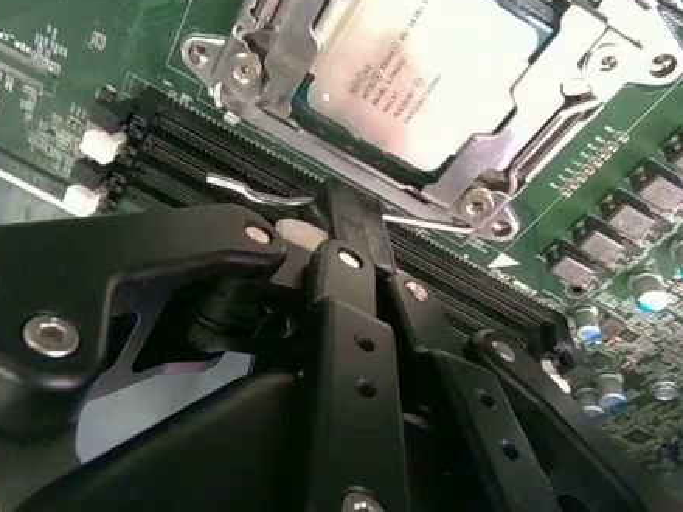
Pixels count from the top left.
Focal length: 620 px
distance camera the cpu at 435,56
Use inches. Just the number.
5.6
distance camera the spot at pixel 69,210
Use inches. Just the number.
7.3
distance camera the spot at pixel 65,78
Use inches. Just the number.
6.6
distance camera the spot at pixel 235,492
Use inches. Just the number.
2.6
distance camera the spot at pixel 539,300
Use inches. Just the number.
7.6
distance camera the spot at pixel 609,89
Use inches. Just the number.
5.7
